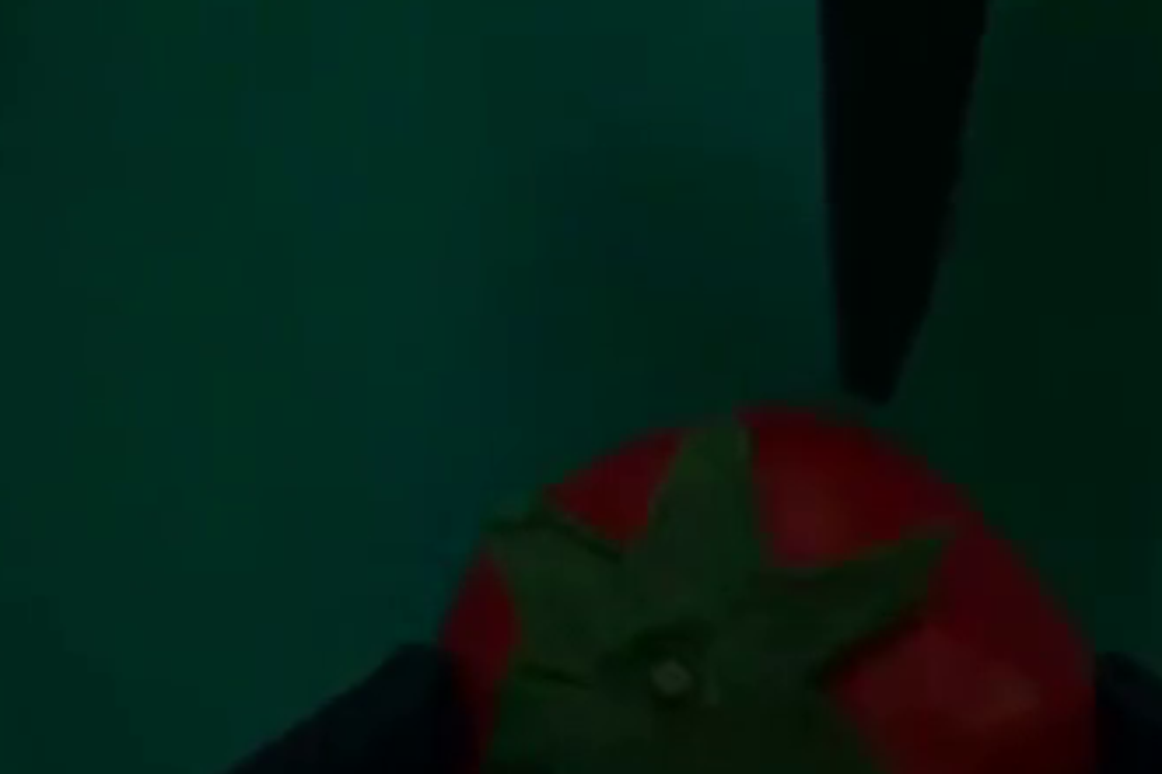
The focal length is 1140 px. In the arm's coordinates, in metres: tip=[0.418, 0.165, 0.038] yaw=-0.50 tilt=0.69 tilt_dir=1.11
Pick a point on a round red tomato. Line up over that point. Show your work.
Round red tomato: at (775, 660)
Spot straight below the gripper: (764, 695)
Offset right in the image ≈ -0.001 m
Offset up in the image ≈ 0.000 m
Image right, in the arm's axes = (cos(yaw), sin(yaw)) = (cos(-0.50), sin(-0.50)) = (0.878, -0.479)
Image up, in the arm's axes = (-sin(yaw), cos(yaw)) = (0.479, 0.878)
Move = offset right × image right + offset up × image up = -0.001 × (0.878, -0.479) + 0.000 × (0.479, 0.878) = (-0.001, 0.000) m
Goal = tip + move = (0.418, 0.165) + (-0.001, 0.000) = (0.417, 0.165) m
Distance to move = √((-0.001)² + 0.000²) = 0.001 m
Lined up before moving (within 0.02 m)? 0.001 < 0.02, so yes
